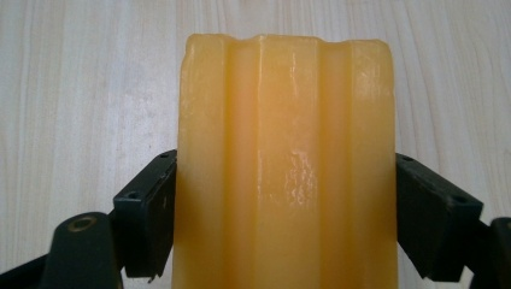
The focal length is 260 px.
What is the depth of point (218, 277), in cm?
7.5
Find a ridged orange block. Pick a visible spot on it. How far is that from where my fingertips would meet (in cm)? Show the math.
Where the fingertips would meet: at (275, 159), depth ≈ 11.2 cm
Ridged orange block: at (286, 194), depth ≈ 7.5 cm
Forward = object depth - fingertip depth = 7.5 - 11.2 = -3.7 cm
Right of the fingertips ≈ 0.0 cm
Down from the fingertips ≈ 0.8 cm
Straight-line distance = √(forward² + right² + down²) = √((-3.7)² + 0.0² + 0.8²) = 3.8 cm
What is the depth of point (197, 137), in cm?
7.9
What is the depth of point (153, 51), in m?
0.192
